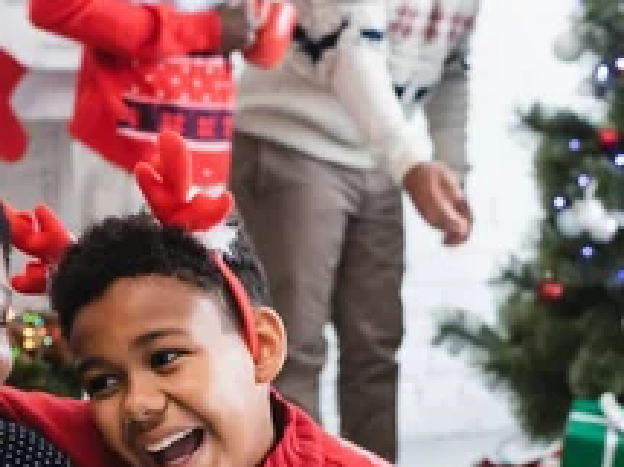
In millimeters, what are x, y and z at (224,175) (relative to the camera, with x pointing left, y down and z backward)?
(169, -112, -3259)

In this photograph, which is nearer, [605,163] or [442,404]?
[605,163]

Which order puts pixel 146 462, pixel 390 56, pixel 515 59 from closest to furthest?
pixel 146 462 < pixel 390 56 < pixel 515 59

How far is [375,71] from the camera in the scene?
3262 millimetres

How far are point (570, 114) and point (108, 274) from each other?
2313 mm

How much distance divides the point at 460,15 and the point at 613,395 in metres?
0.84

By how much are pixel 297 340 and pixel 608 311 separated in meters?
0.68

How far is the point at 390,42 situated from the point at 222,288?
194cm

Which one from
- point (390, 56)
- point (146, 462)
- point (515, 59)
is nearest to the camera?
point (146, 462)

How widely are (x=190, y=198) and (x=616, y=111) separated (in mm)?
2173

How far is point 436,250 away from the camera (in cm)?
487

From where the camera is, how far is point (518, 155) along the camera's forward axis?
4.97 meters

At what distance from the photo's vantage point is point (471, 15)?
353cm

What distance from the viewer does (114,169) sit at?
3242 mm

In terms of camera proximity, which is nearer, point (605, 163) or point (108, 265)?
point (108, 265)

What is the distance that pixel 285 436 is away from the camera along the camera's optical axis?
1584mm

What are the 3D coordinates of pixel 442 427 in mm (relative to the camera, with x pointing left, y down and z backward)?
(-385, 575, -4967)

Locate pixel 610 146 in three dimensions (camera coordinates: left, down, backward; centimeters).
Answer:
(-62, -18, -360)

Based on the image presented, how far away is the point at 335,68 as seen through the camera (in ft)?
10.9

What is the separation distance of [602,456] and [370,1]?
3.20ft

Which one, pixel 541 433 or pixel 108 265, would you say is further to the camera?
pixel 541 433

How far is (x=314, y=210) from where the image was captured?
344 cm

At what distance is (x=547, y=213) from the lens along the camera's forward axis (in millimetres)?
3715
